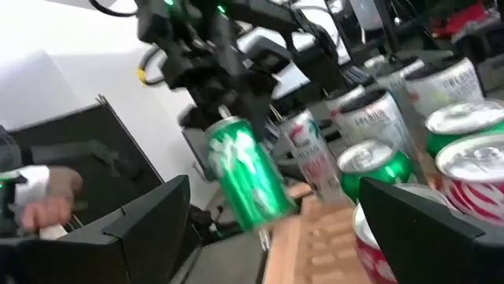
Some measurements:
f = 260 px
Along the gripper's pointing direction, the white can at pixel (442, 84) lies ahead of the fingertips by 14.6 centimeters.
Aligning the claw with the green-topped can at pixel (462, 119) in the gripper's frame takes 15.3 centimeters to the right and 0.2 centimeters up.
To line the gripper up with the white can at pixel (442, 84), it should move 16.3 centimeters to the right and 2.3 centimeters up.
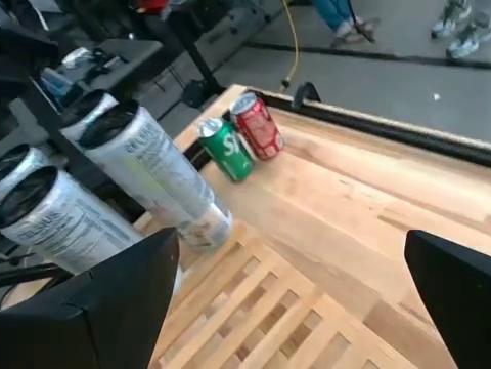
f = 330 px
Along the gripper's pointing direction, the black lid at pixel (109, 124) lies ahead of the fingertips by 15.6 centimeters.
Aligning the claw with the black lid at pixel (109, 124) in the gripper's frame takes 13.3 centimeters to the left and 1.0 centimeters up.
